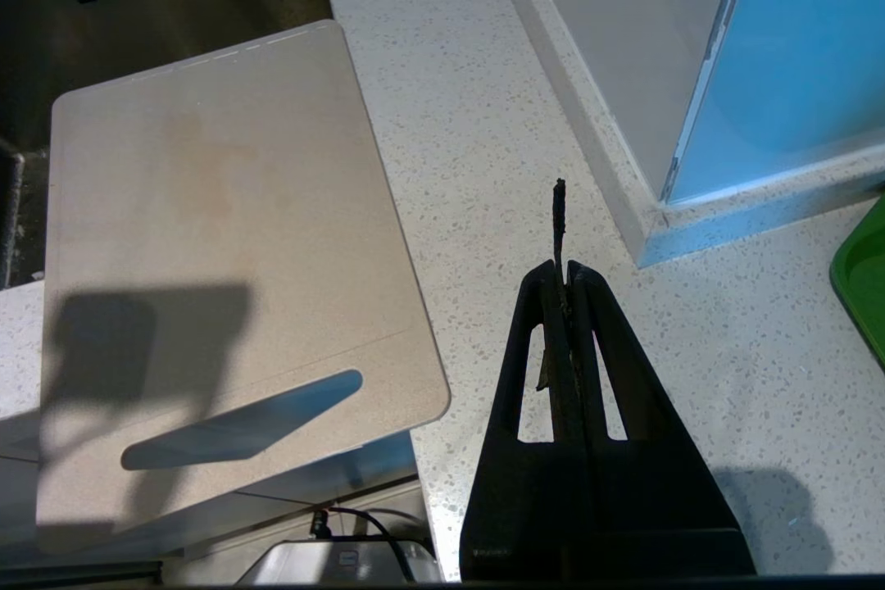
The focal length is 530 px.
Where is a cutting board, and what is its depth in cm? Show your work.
Pixel: (217, 245)
Edges: (43, 327), (400, 225)
Apparent size = sqrt((400 - 43)^2 + (327 - 225)^2) = 371 px
Physical size ≈ 26.4 cm
Distance from the camera = focal length * physical size / apparent size = 530 * 26.4 / 371 = 37.7 cm
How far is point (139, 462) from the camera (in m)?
0.333
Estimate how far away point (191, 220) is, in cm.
40.5
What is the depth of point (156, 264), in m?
0.390
